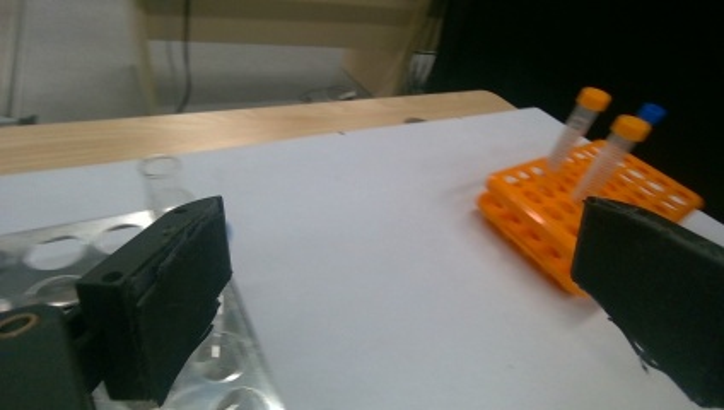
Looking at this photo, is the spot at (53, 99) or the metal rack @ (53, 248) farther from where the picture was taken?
spot at (53, 99)

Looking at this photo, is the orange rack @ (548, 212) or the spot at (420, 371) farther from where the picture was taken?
orange rack @ (548, 212)

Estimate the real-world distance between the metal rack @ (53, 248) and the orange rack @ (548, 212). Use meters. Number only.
0.333

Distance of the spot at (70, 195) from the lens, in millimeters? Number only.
269

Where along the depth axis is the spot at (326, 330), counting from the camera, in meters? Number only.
0.237

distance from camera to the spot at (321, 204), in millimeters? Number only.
325

